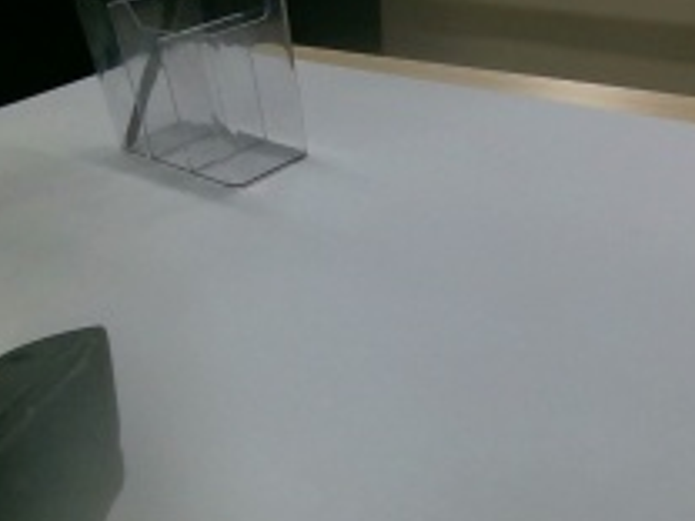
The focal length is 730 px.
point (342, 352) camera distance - 11 inches
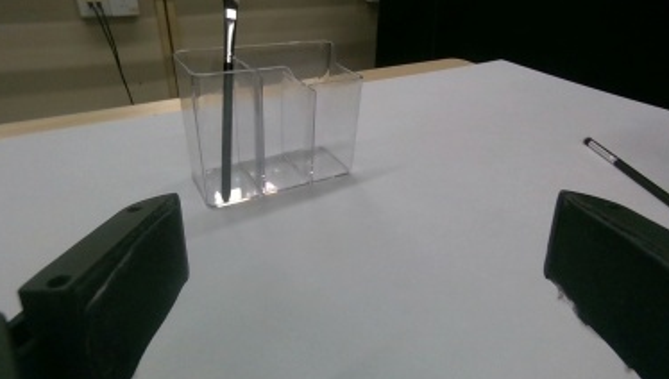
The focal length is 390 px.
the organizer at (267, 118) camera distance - 11 inches
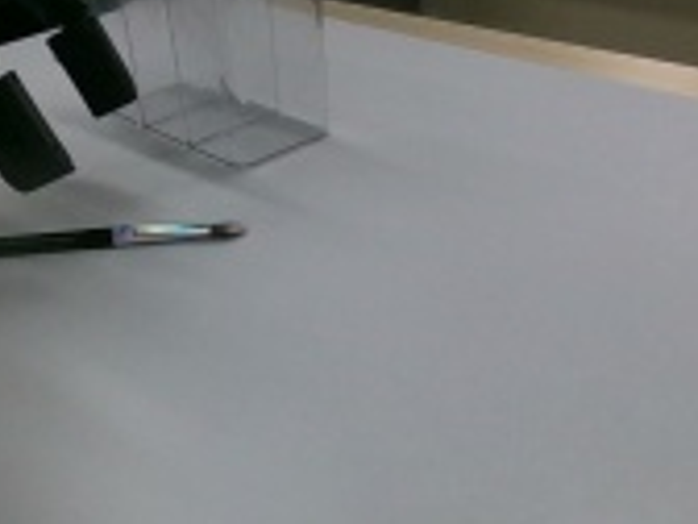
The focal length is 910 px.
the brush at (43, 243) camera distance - 14 inches
